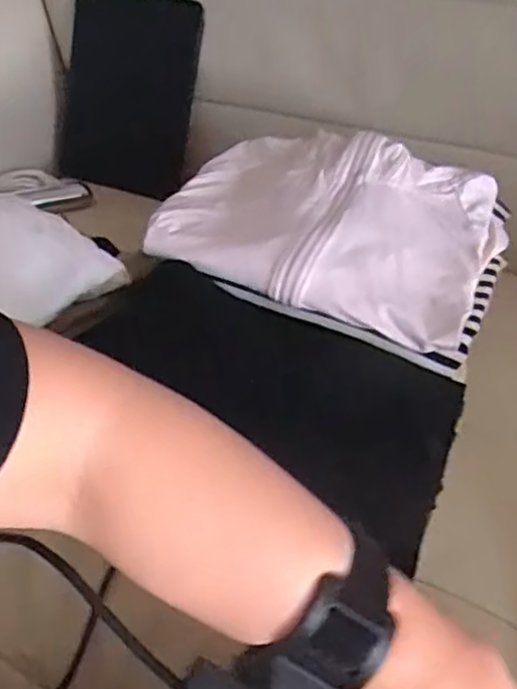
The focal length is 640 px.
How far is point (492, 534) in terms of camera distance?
0.492 metres

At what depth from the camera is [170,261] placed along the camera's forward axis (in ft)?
1.869

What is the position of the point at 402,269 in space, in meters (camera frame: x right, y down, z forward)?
(0.123, -0.064, 0.548)

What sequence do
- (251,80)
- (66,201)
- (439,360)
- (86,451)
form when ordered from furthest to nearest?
1. (251,80)
2. (66,201)
3. (439,360)
4. (86,451)

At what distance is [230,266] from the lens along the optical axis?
0.562m

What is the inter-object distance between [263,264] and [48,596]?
0.315 m

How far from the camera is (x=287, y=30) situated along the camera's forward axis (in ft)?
3.358

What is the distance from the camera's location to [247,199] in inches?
23.79

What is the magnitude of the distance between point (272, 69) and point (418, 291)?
741 mm

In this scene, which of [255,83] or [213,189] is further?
[255,83]

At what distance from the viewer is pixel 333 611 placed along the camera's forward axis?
9.62 inches

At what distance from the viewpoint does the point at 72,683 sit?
1.316 ft

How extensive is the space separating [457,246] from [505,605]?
295 mm

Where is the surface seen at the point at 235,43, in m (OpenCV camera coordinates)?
(-0.037, -0.485, 1.037)

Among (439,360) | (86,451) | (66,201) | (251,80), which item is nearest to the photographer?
(86,451)

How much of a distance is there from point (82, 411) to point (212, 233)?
377 mm

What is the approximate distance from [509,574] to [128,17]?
80.1 cm

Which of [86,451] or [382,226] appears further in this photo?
[382,226]

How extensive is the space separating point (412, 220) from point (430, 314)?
106 millimetres

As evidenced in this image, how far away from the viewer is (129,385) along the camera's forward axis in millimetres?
235

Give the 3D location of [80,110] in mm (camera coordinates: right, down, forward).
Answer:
(-280, -368, 1006)

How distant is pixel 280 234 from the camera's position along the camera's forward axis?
552mm

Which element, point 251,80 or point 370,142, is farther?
point 251,80
